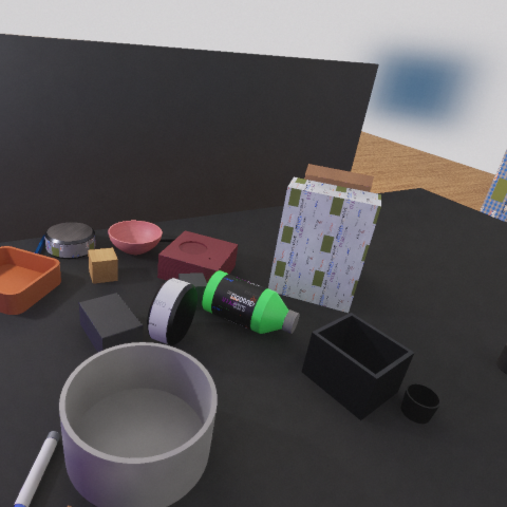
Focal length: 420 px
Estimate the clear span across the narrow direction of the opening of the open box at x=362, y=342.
7 cm
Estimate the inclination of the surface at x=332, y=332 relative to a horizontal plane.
89°
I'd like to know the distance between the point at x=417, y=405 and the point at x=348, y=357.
10 cm
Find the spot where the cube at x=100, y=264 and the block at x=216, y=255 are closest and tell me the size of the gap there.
7 cm
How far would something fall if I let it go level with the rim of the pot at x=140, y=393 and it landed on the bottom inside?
6 cm
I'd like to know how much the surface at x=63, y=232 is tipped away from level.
0°
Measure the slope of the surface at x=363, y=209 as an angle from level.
89°
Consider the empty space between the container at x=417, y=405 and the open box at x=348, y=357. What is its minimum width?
1 cm
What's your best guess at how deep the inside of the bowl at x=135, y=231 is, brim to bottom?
4 cm
